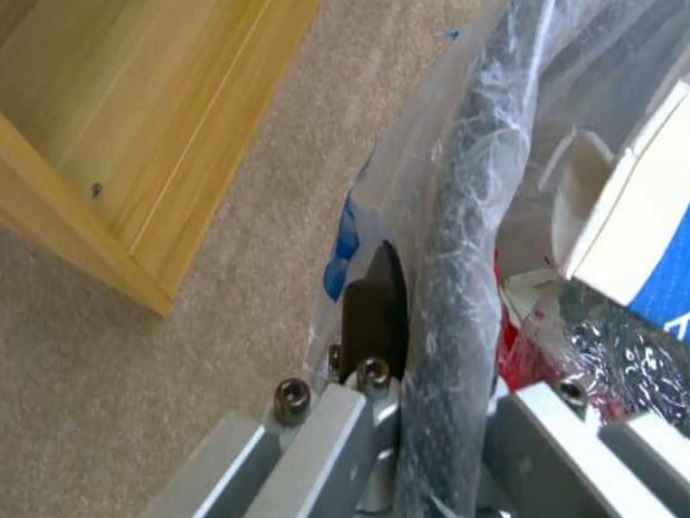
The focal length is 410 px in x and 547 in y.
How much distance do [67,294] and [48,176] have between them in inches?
9.25

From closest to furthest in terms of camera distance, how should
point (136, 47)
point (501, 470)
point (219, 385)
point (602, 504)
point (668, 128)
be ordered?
1. point (602, 504)
2. point (501, 470)
3. point (668, 128)
4. point (219, 385)
5. point (136, 47)

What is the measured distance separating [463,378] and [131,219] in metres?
0.399

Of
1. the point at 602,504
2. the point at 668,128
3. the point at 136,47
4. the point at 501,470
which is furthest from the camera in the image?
the point at 136,47

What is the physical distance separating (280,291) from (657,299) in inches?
14.77

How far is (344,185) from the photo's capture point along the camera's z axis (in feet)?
1.630

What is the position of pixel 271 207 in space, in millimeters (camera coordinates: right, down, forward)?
(-88, -47, 498)

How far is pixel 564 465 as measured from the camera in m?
0.069

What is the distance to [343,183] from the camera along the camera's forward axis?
1.630 ft

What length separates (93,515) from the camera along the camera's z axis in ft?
1.309

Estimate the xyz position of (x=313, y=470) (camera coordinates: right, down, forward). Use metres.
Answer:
(-0.006, 0.029, 0.073)

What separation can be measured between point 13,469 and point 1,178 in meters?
0.242

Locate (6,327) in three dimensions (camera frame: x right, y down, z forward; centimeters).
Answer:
(-39.4, 6.0, 48.2)

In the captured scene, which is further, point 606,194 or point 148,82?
point 148,82

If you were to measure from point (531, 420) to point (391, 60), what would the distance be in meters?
0.534

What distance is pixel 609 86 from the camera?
0.130 meters

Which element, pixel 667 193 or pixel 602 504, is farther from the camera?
pixel 667 193

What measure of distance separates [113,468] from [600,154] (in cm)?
46.5

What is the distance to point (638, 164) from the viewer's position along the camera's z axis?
121mm

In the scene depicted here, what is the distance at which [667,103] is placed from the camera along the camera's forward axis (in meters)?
0.117

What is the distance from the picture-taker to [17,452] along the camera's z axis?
42.8 cm

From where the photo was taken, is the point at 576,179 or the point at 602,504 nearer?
the point at 602,504

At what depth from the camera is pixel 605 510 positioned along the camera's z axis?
6.0 centimetres
